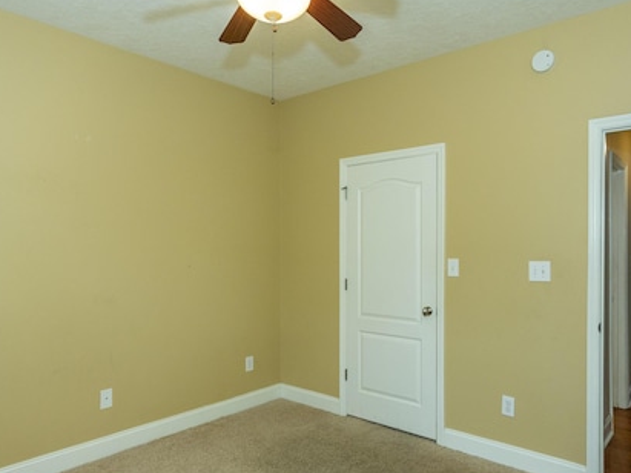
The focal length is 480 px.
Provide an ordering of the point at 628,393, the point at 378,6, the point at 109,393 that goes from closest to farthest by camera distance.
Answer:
the point at 378,6 < the point at 109,393 < the point at 628,393

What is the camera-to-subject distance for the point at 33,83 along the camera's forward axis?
2901 mm

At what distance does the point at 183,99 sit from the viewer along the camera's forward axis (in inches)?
144

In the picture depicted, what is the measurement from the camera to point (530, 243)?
2.87 meters

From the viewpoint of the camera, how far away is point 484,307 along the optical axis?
3.06 m

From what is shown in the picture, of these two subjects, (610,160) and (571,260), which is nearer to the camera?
(571,260)

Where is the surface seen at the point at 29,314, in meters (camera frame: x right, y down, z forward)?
(-1.66, 0.46, 2.83)

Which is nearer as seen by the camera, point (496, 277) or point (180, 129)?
point (496, 277)

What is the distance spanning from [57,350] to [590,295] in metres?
3.17

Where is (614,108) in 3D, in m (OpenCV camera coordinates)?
(1.64, -0.70, 2.59)

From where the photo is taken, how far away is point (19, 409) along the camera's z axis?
277 cm

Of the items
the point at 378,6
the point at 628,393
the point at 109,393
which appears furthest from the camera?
the point at 628,393

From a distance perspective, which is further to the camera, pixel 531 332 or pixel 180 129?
pixel 180 129

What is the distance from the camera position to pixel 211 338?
148 inches

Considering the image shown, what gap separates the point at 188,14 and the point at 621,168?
3527 millimetres

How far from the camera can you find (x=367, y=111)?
3.71m

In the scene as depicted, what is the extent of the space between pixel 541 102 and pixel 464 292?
1268mm

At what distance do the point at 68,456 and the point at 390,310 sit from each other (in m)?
2.33

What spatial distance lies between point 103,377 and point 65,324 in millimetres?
442

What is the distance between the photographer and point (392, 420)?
11.5 ft

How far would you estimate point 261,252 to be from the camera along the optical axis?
4187 millimetres

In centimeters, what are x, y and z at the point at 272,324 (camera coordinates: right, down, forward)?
(-38, 80, 425)

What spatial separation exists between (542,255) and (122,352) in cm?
279
